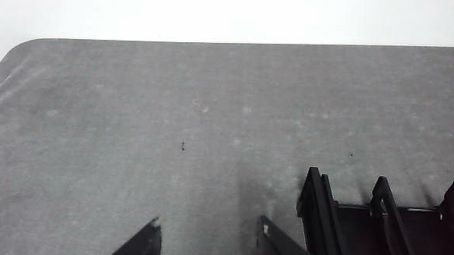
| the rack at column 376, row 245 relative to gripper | Right 18.4 centimetres; down 17.5 centimetres; forward 22.8 centimetres |
